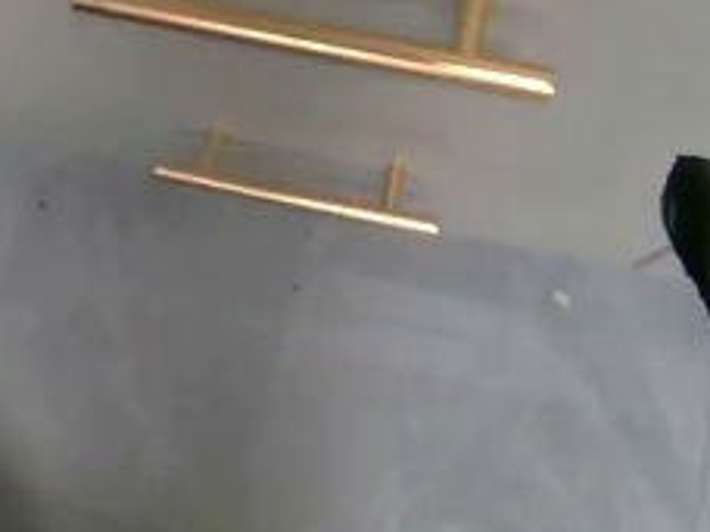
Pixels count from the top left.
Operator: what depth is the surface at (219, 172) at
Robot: Along the camera's viewing axis, the surface at (219, 172) is 0.600 meters out.
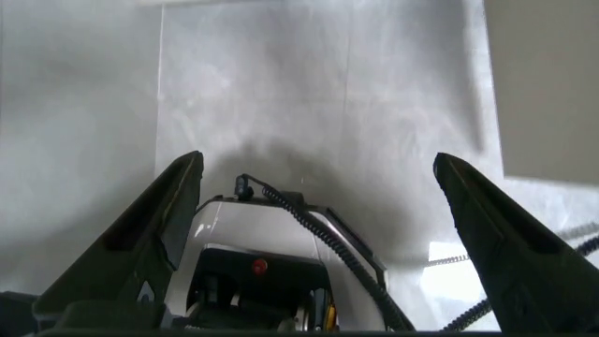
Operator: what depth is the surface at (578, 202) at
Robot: Along the camera's viewing axis, the surface at (578, 202) is 0.649 meters out.
